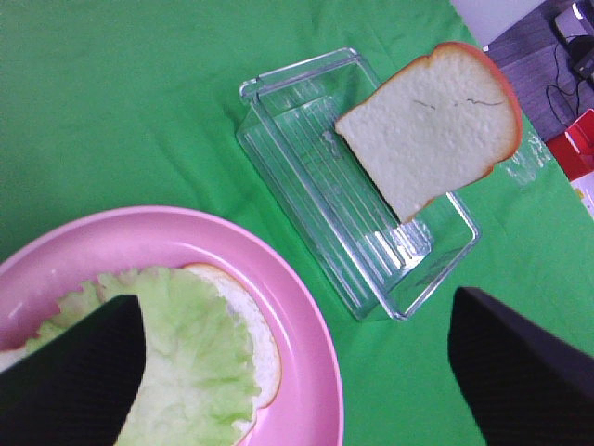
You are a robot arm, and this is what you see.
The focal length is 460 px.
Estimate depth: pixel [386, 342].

35.4 cm

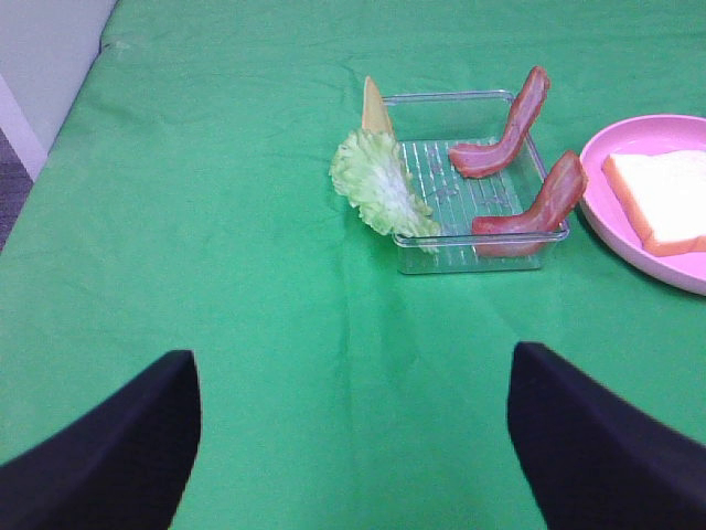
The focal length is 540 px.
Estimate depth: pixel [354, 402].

37.6 cm

